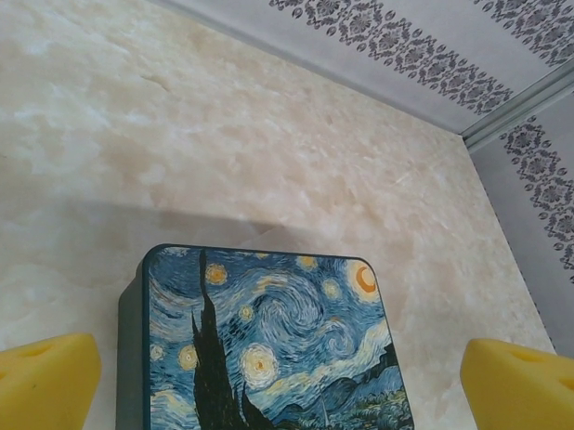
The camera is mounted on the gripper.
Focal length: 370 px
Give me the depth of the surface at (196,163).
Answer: 32.9 centimetres.
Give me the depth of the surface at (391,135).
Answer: 56.3 centimetres.
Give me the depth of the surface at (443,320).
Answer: 43.2 centimetres.
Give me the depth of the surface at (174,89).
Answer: 35.3 centimetres.
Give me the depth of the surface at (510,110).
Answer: 71.5 centimetres.
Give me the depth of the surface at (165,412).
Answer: 16.1 centimetres.
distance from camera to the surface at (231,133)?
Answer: 37.2 centimetres.
